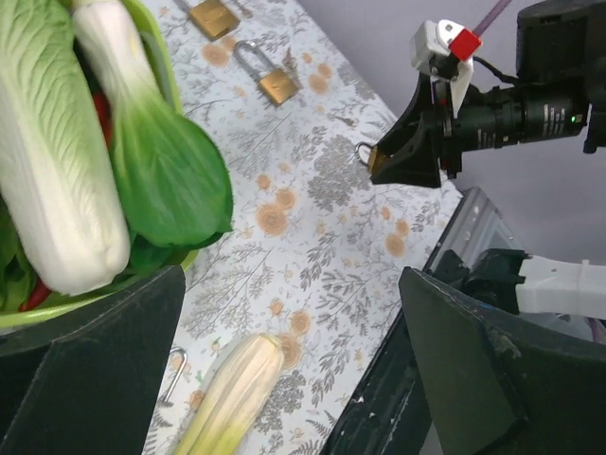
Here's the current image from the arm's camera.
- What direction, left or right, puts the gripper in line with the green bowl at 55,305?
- left
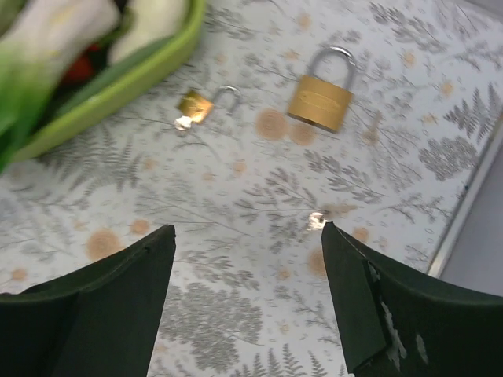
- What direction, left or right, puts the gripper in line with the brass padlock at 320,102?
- right
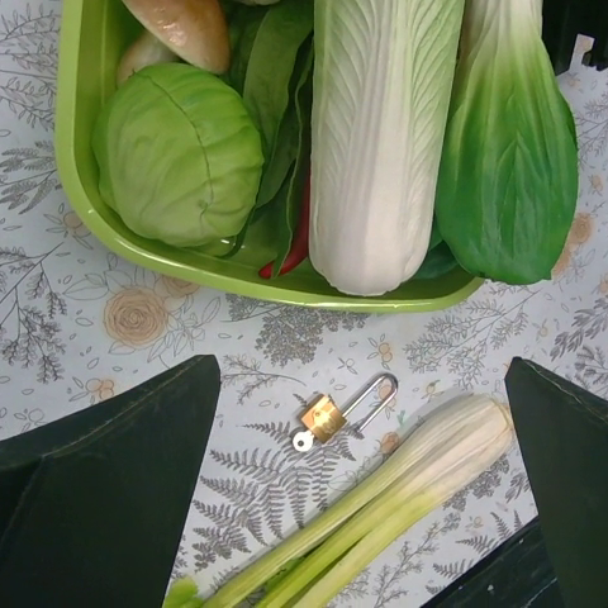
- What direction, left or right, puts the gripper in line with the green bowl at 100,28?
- left
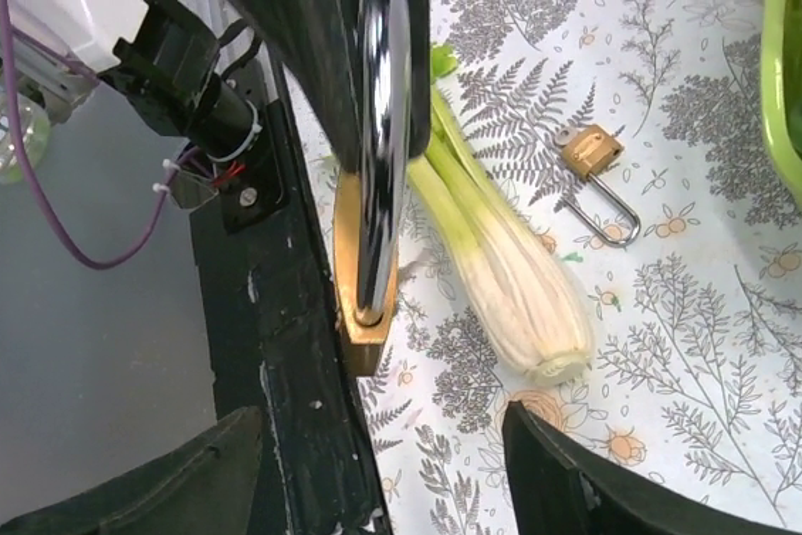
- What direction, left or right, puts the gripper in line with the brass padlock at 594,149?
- right
